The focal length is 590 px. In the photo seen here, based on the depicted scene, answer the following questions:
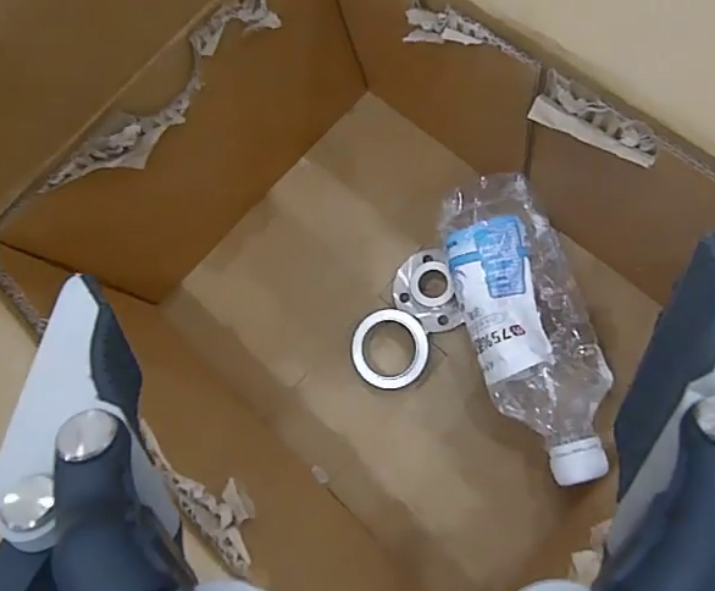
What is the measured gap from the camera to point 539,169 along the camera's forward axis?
0.318m

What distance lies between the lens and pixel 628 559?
6.9 centimetres

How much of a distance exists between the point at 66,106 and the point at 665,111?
262mm

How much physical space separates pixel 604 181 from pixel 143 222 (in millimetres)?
261

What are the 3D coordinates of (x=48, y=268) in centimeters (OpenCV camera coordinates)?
(-15.9, -1.2, 32.4)

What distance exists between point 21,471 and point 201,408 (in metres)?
0.251

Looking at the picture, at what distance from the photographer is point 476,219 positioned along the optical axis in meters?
0.345

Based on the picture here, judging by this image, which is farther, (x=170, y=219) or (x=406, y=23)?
(x=170, y=219)

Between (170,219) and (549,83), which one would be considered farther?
(170,219)

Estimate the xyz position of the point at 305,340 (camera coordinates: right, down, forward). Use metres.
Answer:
(-0.033, 0.032, 0.401)

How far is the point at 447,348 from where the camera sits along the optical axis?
37.8 cm

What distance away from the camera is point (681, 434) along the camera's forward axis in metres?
0.075

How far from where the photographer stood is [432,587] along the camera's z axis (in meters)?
0.354

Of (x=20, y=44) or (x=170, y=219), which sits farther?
(x=170, y=219)

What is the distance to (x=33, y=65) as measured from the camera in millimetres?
252

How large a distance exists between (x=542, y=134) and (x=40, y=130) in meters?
0.236

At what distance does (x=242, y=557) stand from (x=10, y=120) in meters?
0.205

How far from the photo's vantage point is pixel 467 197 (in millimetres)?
366

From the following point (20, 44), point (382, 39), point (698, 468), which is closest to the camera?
point (698, 468)

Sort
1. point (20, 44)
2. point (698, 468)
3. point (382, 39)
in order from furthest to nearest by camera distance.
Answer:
point (382, 39)
point (20, 44)
point (698, 468)

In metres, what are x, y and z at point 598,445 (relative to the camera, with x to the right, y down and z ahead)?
(0.135, 0.087, 0.334)

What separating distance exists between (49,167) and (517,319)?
251 mm

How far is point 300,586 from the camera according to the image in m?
0.260
